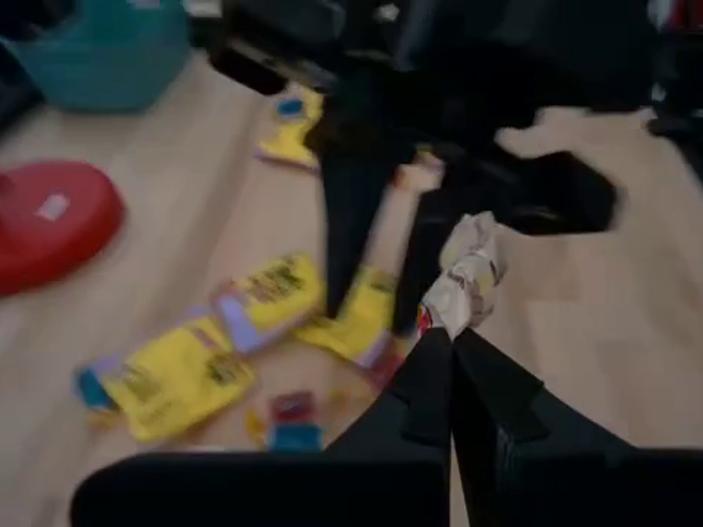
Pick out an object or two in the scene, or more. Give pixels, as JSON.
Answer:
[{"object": "pale beige wrapped candy bar", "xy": [463, 278]}]

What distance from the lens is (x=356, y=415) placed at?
29.6cm

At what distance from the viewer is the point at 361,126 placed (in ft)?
0.55

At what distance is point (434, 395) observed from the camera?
0.230 feet

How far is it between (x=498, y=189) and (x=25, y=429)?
1.025ft

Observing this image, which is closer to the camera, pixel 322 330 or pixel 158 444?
pixel 158 444

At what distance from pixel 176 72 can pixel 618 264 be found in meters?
0.56

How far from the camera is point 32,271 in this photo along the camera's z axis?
378 mm

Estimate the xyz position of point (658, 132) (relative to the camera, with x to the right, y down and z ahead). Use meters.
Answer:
(0.340, -0.146, 0.493)

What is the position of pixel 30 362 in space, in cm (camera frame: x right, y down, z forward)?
(-21.7, 6.7, 34.0)

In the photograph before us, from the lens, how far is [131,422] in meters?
0.30

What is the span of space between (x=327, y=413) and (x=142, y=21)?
2.020 feet

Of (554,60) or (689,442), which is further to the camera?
(689,442)

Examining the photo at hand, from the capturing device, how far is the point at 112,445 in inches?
11.61

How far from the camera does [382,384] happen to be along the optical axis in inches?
11.90

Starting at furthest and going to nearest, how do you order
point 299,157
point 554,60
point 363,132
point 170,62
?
point 170,62 → point 299,157 → point 363,132 → point 554,60

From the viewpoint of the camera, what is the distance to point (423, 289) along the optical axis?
0.19m

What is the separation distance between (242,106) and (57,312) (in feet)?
1.02
